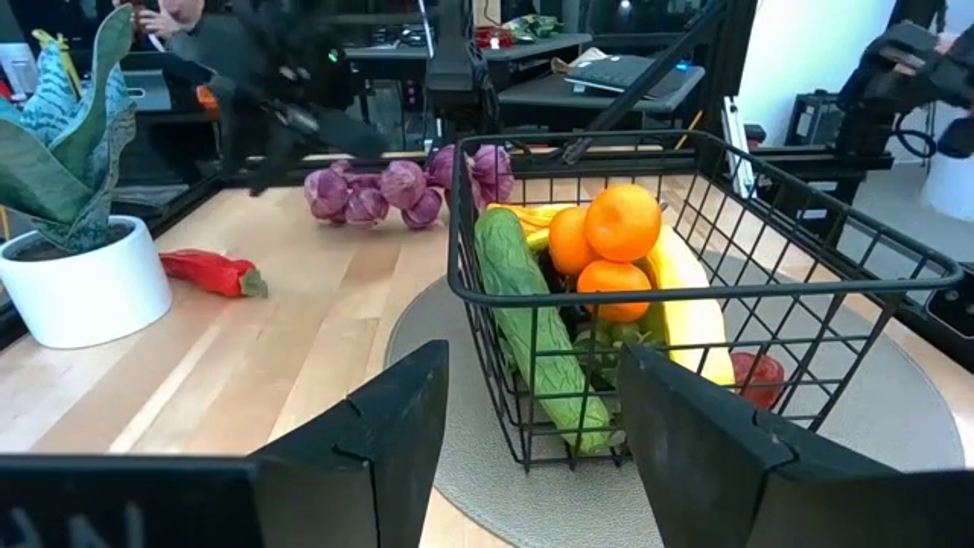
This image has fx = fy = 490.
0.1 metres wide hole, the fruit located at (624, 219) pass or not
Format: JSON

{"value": true}

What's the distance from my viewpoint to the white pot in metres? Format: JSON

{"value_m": 0.369}

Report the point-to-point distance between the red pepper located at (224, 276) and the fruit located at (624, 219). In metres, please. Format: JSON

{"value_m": 0.347}

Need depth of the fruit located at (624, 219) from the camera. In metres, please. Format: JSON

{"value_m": 0.286}

